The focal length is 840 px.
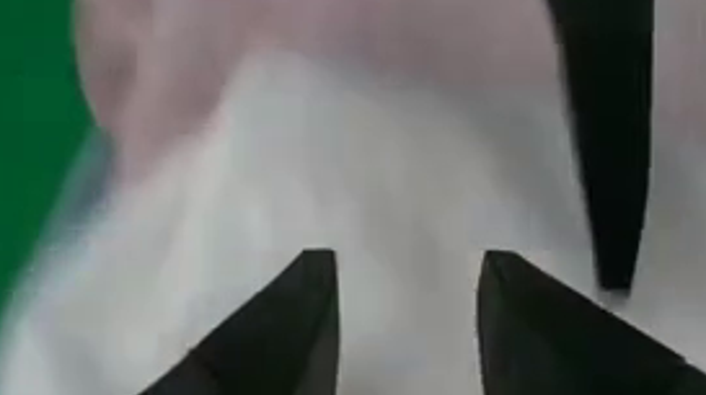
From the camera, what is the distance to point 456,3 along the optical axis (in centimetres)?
21.2

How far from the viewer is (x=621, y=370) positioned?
2.90 inches

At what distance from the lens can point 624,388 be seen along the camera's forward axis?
0.07m

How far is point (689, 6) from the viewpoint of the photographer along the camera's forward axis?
0.710ft

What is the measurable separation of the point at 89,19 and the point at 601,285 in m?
0.18

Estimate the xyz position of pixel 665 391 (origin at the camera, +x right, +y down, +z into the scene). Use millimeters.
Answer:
(25, 16, 70)

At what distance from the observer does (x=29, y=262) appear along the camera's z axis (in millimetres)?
278

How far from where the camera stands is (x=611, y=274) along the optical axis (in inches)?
4.63

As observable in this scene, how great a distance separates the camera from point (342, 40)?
20.3 centimetres

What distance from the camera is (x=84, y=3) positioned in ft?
0.83

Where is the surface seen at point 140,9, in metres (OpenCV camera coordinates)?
(-0.062, -0.055, 0.239)

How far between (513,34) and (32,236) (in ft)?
0.58

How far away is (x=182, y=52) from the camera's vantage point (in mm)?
198

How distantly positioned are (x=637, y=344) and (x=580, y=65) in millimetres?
45

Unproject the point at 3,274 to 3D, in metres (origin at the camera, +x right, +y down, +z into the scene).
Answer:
(-0.117, 0.026, 0.275)
